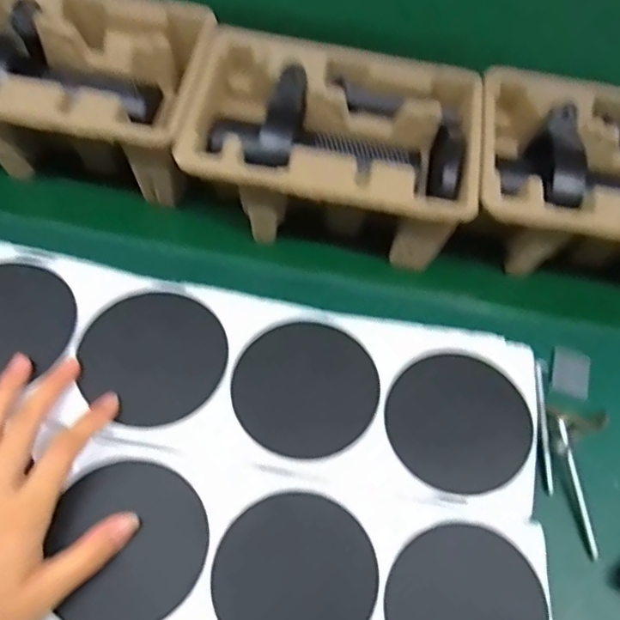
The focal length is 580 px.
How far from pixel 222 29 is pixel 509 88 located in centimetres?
24.6

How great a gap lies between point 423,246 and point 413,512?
22.3cm

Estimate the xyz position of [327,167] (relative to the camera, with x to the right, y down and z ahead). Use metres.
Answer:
(0.013, -0.106, 0.429)

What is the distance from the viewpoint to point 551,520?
1.413ft

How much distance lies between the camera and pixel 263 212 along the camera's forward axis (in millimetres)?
480

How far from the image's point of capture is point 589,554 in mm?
420

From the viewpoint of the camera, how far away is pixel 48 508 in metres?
0.314

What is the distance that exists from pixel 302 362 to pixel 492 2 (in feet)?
2.762

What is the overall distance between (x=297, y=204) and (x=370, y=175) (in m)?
0.111

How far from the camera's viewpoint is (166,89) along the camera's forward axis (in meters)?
0.503

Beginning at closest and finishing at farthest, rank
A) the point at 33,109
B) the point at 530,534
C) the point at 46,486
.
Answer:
the point at 46,486 → the point at 530,534 → the point at 33,109

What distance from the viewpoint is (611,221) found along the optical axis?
0.429 metres

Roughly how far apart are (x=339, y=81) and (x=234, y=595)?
15.12 inches

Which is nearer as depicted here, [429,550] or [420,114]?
[429,550]

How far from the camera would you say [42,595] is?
0.301 meters

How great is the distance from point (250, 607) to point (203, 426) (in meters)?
0.107

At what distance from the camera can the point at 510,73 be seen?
48.5 cm

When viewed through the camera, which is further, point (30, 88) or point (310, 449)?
point (30, 88)

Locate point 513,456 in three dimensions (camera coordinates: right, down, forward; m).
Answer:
(0.129, 0.092, 0.364)

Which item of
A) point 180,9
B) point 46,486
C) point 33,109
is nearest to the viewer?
point 46,486

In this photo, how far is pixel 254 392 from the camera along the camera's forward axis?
0.368 metres

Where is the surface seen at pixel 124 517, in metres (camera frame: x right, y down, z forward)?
(-0.106, 0.118, 0.330)

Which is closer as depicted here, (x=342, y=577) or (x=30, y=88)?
(x=342, y=577)
